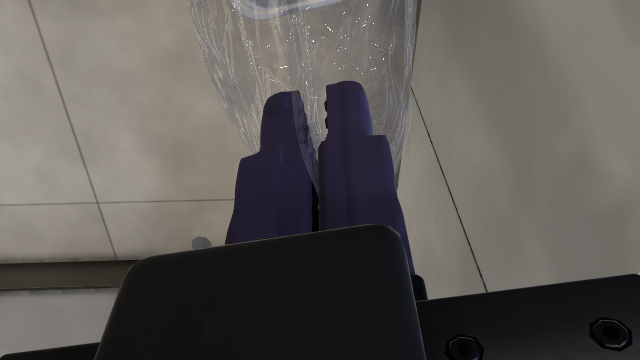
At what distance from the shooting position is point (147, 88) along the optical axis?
1008 mm

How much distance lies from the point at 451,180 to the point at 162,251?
33.06 inches

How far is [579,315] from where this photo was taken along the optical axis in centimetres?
6.7

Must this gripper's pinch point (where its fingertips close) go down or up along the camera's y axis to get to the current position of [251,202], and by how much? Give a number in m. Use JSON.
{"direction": "down", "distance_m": 0.021}

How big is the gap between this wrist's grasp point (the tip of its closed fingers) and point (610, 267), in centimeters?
26.4

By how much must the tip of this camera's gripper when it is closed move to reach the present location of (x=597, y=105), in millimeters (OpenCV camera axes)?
(181, -33, 186)

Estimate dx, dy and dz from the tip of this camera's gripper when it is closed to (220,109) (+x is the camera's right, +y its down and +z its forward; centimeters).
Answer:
(-19.8, -12.4, 88.6)

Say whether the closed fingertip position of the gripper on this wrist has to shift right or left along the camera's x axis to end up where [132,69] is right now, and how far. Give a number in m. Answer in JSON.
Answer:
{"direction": "left", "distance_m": 0.350}

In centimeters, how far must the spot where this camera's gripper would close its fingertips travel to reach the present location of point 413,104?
75.4

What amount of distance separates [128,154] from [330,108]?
1.045 m

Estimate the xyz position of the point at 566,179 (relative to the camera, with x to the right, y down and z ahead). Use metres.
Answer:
(0.180, 0.000, 0.386)

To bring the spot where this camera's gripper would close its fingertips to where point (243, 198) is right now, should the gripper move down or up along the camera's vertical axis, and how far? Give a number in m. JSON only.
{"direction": "down", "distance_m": 0.020}

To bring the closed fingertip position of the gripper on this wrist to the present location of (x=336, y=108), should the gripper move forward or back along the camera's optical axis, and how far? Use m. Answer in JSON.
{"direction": "back", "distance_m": 0.020}

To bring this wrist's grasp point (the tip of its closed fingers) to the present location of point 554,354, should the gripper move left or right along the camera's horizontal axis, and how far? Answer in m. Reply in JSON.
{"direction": "right", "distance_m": 0.028}

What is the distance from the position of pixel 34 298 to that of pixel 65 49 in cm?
60.6

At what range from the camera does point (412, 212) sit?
0.913 metres

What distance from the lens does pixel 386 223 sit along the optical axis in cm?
10.0

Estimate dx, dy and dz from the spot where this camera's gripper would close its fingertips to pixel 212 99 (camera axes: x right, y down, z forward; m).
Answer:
(-0.210, -0.141, 0.871)

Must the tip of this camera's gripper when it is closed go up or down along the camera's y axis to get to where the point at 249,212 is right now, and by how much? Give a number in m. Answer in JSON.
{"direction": "down", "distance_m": 0.023}

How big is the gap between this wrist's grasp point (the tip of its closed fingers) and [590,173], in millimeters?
267
